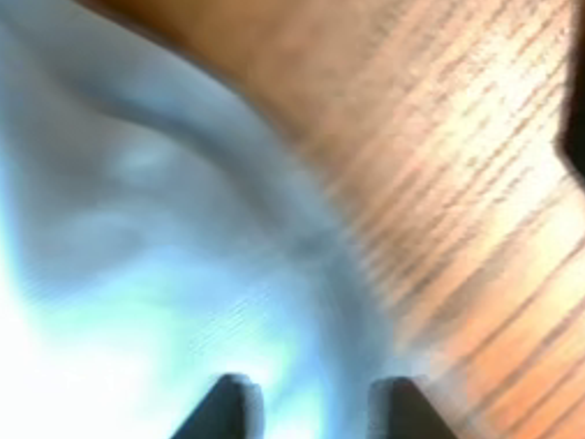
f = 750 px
Of the two, the spot at pixel (x=461, y=183) and the spot at pixel (x=5, y=45), which one is farther back?
A. the spot at pixel (x=5, y=45) B. the spot at pixel (x=461, y=183)
B
How far into the scene is the spot at pixel (x=156, y=340), counting from the camera?
A. 0.081m B. 0.136m
B
What's the depth of the spot at pixel (x=165, y=271) in this frame?
A. 0.273m B. 0.128m C. 0.060m D. 0.580m
B
Tell me the distance between the camera and the spot at pixel (x=15, y=387).
A. 0.138m B. 0.281m
A
What's the z-distance of the spot at pixel (x=412, y=283) from the camera?
A. 0.282m B. 0.200m C. 0.398m D. 0.142m
D
